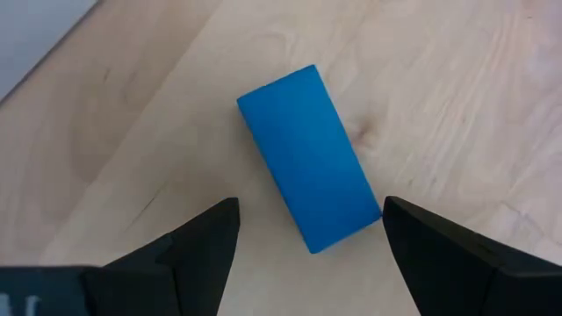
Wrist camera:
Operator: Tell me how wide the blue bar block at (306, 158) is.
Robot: 29 millimetres
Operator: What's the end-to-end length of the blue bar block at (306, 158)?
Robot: 57 millimetres
